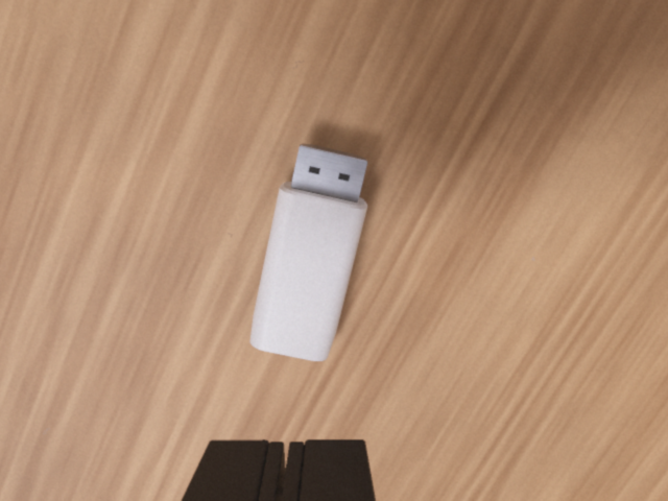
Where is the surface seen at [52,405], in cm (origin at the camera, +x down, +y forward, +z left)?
(3.7, 16.1, 6.7)

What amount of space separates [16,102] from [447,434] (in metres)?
0.122

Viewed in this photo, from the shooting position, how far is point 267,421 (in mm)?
162

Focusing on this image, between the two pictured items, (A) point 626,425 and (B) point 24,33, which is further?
(A) point 626,425

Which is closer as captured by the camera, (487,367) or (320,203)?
(320,203)

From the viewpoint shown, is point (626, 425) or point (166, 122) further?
point (626, 425)

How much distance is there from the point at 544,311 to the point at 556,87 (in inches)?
1.98

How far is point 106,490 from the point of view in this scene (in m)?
0.169

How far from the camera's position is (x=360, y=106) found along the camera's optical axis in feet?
0.450

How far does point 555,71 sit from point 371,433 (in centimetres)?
9.3

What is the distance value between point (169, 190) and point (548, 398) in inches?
3.96

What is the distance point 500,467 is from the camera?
0.165 m

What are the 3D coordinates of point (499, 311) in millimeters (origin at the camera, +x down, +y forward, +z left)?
(14, 151, -38)

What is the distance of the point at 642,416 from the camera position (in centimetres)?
16.0

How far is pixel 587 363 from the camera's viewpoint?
15.5 cm

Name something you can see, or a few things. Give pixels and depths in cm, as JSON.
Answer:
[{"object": "plug", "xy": [310, 254], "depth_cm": 13.8}]

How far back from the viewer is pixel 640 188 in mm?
142

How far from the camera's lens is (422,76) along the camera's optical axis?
5.31 inches
